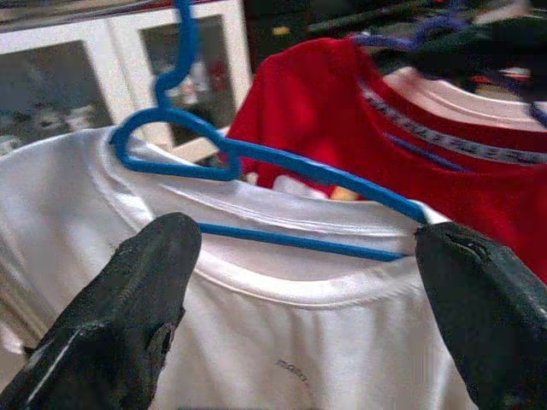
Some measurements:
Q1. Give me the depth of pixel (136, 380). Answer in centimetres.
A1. about 7cm

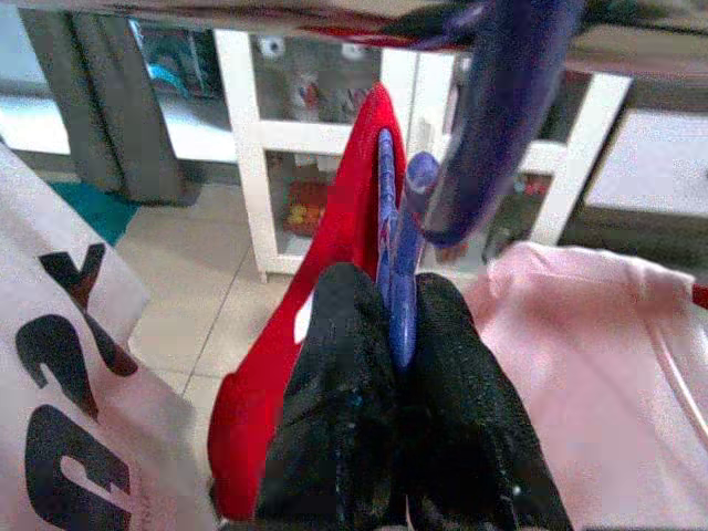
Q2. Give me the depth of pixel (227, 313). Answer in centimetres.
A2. about 111cm

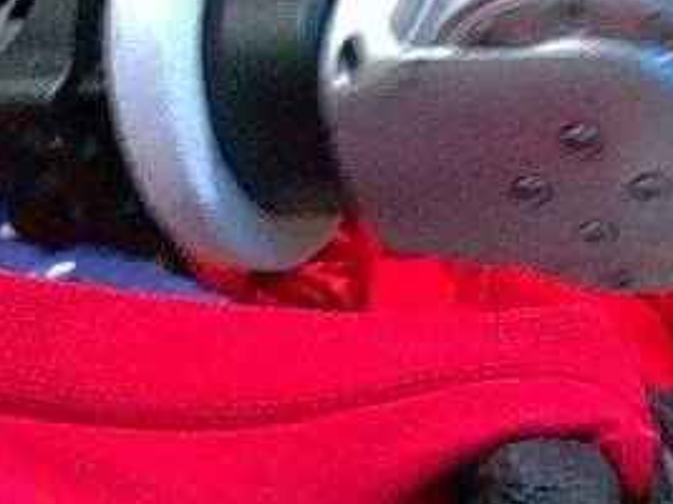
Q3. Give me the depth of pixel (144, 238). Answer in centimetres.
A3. about 18cm

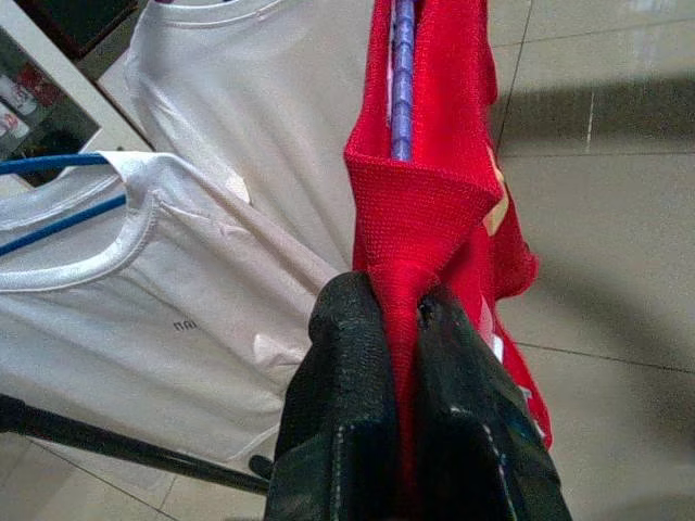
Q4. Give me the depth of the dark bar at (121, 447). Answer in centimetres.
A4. about 49cm

